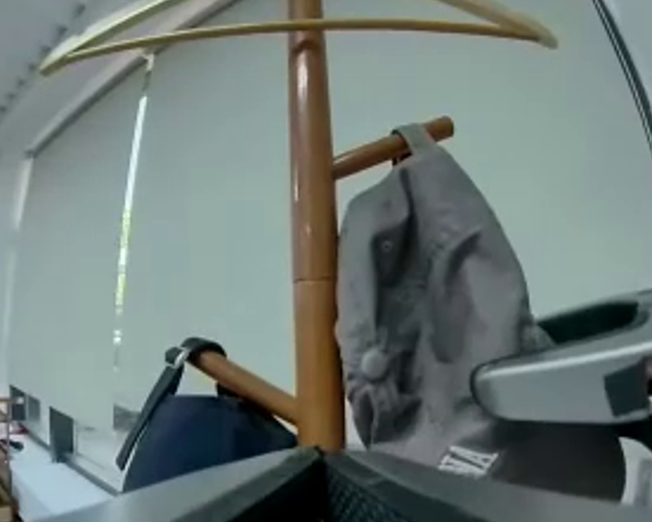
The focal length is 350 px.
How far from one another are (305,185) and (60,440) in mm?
2362

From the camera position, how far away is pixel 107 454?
1.535 meters

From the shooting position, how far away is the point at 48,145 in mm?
2003

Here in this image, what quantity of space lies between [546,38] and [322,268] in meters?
0.281

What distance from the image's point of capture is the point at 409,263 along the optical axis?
0.703 ft

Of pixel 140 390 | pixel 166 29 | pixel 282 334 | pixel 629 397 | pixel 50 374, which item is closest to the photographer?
pixel 629 397

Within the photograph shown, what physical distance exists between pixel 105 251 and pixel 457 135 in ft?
4.708

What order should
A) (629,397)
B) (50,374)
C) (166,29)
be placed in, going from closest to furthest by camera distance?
(629,397) → (166,29) → (50,374)

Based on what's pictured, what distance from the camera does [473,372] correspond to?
0.170m

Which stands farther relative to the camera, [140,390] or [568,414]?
[140,390]

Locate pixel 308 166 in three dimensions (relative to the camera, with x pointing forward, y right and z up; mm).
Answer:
(244, -12, 66)

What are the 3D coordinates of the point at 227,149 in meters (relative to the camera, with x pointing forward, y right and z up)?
(1.123, -0.320, 0.369)

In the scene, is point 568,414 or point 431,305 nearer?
point 568,414

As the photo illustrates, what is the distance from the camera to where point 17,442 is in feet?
5.553

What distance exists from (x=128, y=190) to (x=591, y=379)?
5.277 feet

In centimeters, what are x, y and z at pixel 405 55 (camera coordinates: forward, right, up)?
(87.5, 21.4, 54.9)

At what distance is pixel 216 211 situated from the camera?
1105 millimetres

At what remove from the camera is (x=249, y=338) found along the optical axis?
3.200 feet

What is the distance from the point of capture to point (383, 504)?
74 millimetres

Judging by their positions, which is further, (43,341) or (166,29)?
(43,341)

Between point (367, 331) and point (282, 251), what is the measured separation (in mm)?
779

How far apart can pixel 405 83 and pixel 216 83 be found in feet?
2.387

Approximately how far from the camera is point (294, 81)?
10.33 inches
